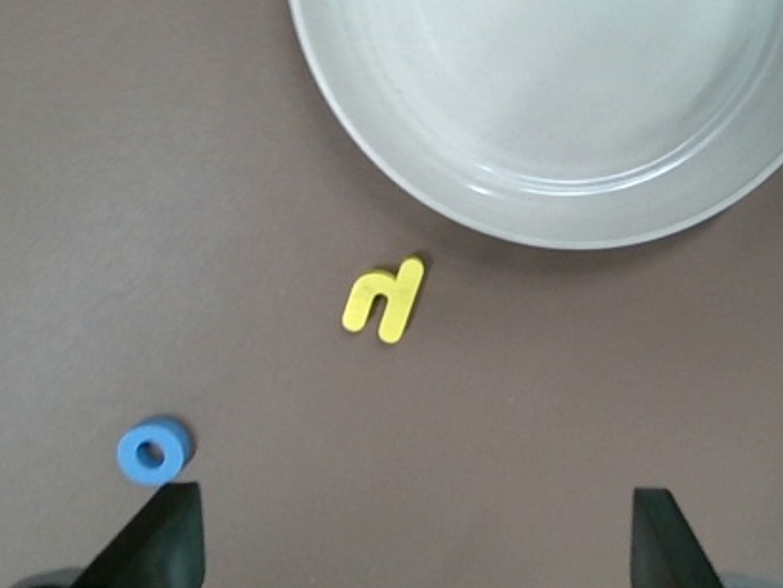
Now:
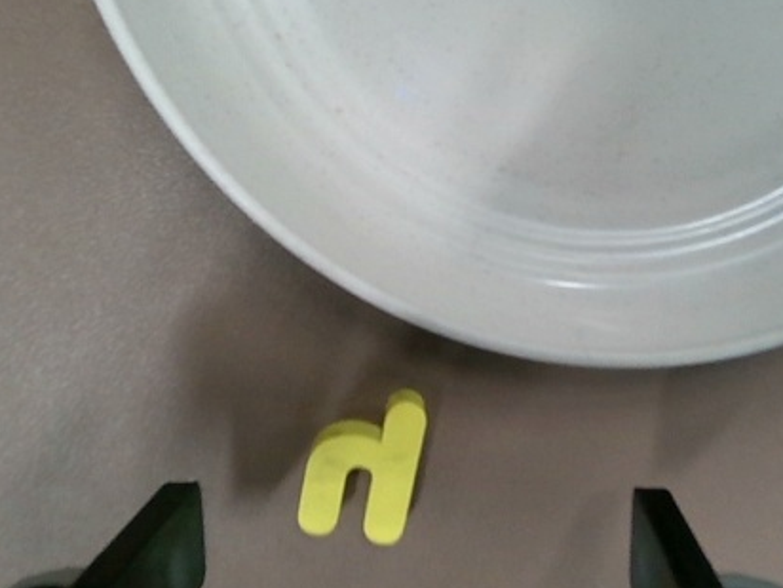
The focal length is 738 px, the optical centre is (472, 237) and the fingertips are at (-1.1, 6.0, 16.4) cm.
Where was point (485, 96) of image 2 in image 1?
[479, 93]
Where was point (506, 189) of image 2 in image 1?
[486, 148]
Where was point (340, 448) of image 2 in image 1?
[372, 280]
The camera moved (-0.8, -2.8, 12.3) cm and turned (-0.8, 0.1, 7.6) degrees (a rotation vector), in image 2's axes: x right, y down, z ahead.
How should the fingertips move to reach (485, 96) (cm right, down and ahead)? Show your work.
Same point in image 1: (479, 93)
Lens distortion: small, but the shift is too small to rely on once the turn is undone
Estimated depth ≈ 14.8 cm
Right of the camera = (x - centre x) × depth / focal length = (485 - 472) × 14.8 / 738 = 0.3 cm
Down from the camera = (y - centre y) × depth / focal length = (96 - 237) × 14.8 / 738 = -2.8 cm
From the fingertips = (right, down, depth) - fingertips = (0.3, -2.8, 14.8) - (-1.1, 6.0, 16.4) = (1.4, -8.8, -1.6) cm
Between the fingers? no
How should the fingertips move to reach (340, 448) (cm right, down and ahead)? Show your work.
Same point in image 1: (372, 280)
Lens distortion: small
Without the rotation = (372, 280) rotated by (0.8, -0.1, -7.6) degrees = (377, 283)
Parallax in y = 283 - 448 = -165 px
Pixels from centre = 283 - 237 = 46 px
Depth = (focal length × move down - pixels from centre × move ahead) / parallax = (738 × (-2.8) - 46 × 12.3) / (-165) = (-2066.4 - 565.8) / (-165) = -2632.2 / (-165) = 16.0 cm
Right of the camera = (x - centre x) × depth / focal length = (340 - 472) × 16.0 / 738 = -2.9 cm
Down from the camera = (y - centre y) × depth / focal length = (448 - 237) × 16.0 / 738 = 4.6 cm
From the fingertips = (right, down, depth) - fingertips = (-2.9, 4.6, 16.0) - (-1.1, 6.0, 16.4) = (-1.8, -1.4, -0.4) cm
Between the fingers? maybe
